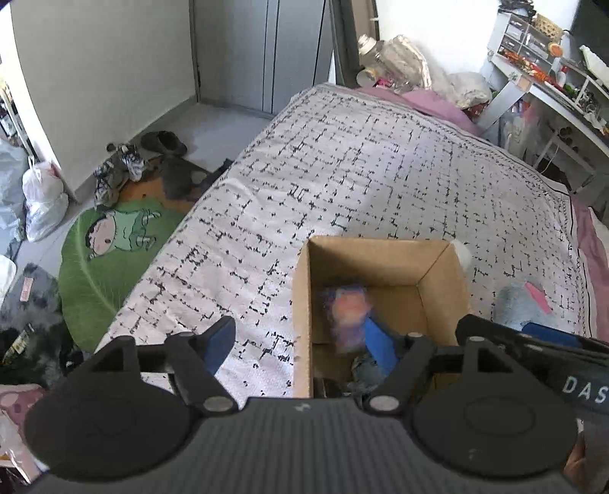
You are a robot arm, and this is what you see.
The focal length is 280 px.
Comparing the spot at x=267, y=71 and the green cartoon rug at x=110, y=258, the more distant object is the spot at x=267, y=71.
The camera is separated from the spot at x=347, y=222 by 391 millimetres.
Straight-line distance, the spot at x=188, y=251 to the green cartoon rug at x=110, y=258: 715 millimetres.
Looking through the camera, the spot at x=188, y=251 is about 336 millimetres away.
